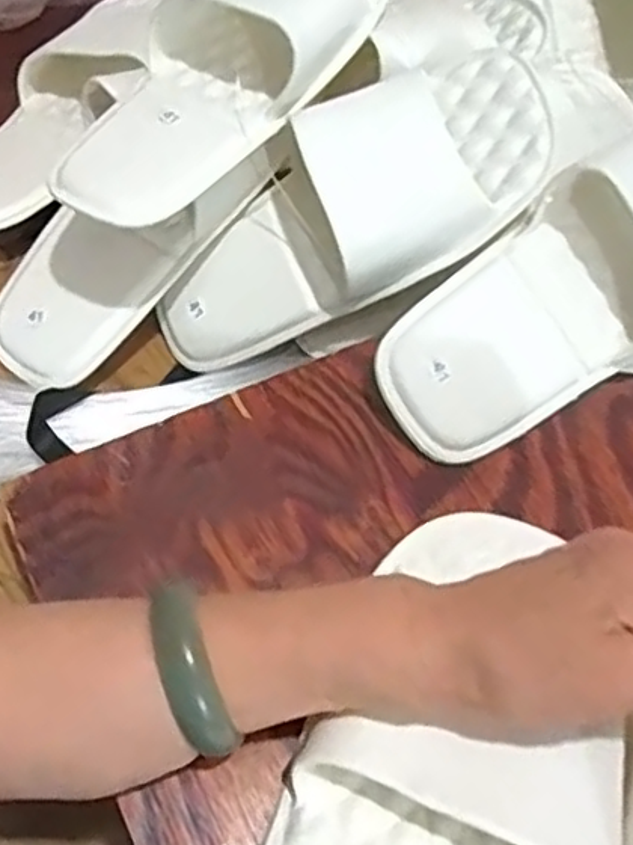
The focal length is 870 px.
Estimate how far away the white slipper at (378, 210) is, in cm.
45.8
